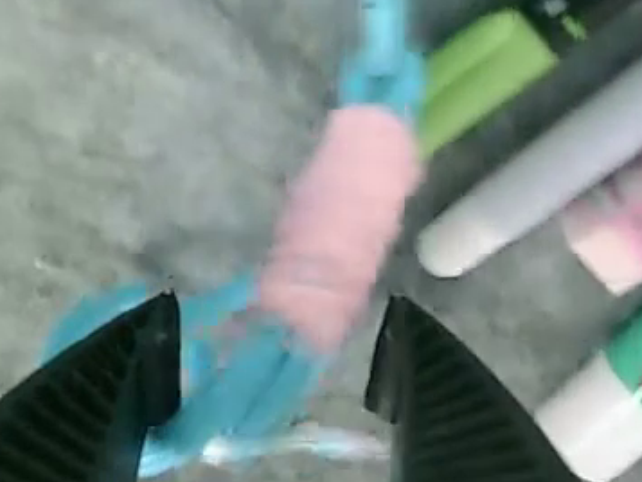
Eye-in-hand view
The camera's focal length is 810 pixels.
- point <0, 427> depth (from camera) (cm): 9.6
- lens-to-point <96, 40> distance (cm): 13.9
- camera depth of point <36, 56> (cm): 14.0
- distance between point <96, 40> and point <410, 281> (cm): 8.0
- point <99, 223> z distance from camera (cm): 16.2
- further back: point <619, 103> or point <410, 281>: point <410, 281>
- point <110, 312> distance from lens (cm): 17.1
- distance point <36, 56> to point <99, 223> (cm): 3.7
